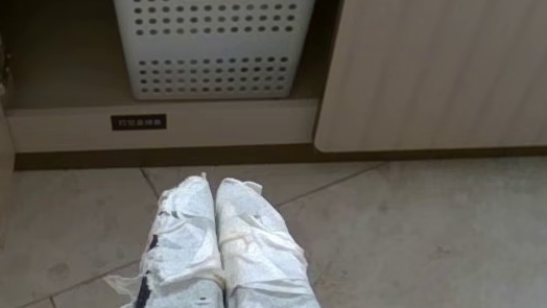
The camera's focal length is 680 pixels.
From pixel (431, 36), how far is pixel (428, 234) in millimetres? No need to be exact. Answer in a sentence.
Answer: The straight-line distance between pixel (431, 36) and pixel (428, 234) is 255mm.
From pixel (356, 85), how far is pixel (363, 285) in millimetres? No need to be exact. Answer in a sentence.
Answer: The straight-line distance between pixel (356, 85) and pixel (363, 285) is 240mm.
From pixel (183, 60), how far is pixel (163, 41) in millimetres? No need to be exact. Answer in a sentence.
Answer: The straight-line distance between pixel (183, 60) and pixel (163, 41) is 39mm.
